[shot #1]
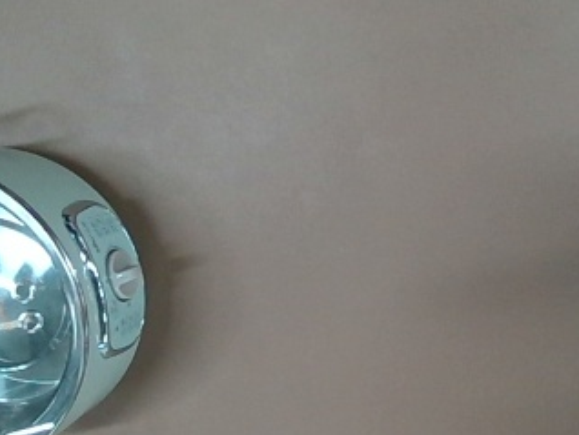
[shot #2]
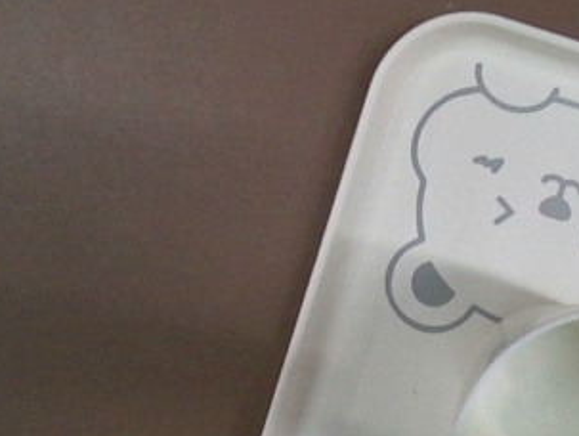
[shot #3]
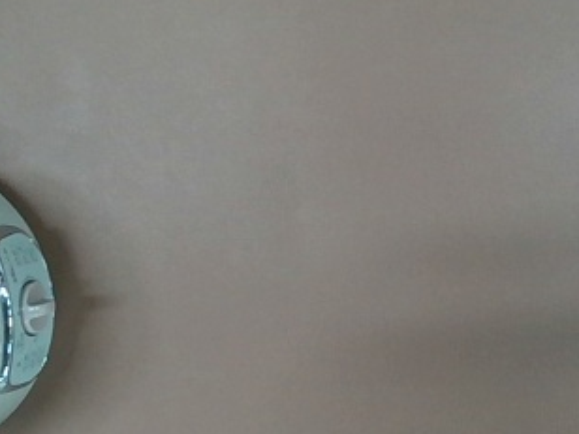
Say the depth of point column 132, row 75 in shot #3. 62.4cm
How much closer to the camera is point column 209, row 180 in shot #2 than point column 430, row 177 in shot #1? 34.5cm
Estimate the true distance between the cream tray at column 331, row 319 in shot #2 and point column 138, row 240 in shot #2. 7.2cm
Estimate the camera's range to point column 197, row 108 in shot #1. 62.5cm
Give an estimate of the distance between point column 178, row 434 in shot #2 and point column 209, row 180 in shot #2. 8.8cm
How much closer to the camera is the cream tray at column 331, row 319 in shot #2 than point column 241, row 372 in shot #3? 38.3cm
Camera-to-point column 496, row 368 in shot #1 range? 61.2cm
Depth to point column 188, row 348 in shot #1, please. 65.0cm
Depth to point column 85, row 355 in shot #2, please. 26.5cm
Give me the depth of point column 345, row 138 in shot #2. 25.0cm
